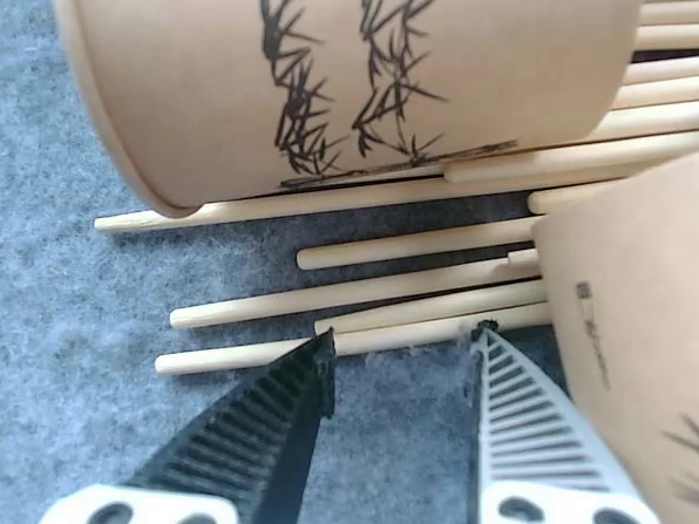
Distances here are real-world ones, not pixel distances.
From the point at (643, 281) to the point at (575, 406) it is 2.7 cm.
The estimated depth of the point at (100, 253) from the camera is 15.6 cm.
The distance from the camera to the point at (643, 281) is 7.4 cm.
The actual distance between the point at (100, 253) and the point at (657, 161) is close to 15.1 cm.
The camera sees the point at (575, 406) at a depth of 9.0 cm.
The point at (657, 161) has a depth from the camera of 12.6 cm.
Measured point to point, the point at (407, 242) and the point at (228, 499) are 7.7 cm apart.
